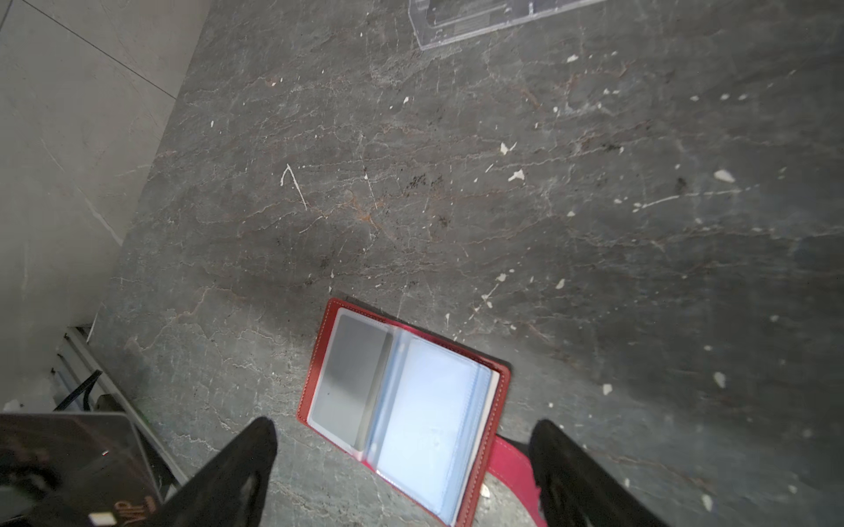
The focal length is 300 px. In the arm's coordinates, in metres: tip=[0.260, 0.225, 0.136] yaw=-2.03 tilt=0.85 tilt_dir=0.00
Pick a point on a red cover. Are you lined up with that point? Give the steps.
Red cover: at (482, 460)
Where the gripper would land, going straight down: (479, 388)
Error right in the picture ≈ -0.002 m
Error up in the picture ≈ -0.040 m
Picture right, in the arm's axes = (cos(yaw), sin(yaw)) = (cos(-2.03), sin(-2.03)) = (-0.443, -0.896)
Picture up, in the arm's axes = (-sin(yaw), cos(yaw)) = (0.896, -0.443)
Move = error right * picture right + error up * picture up = -0.002 * (-0.443, -0.896) + (-0.040) * (0.896, -0.443) = (-0.035, 0.020) m
New position = tip + move = (0.260, 0.225) + (-0.035, 0.020) = (0.225, 0.245) m
Distance to move = sqrt((-0.035)^2 + 0.020^2) = 0.040 m
Lined up (within 0.02 m)? 0.040 >= 0.02, so no
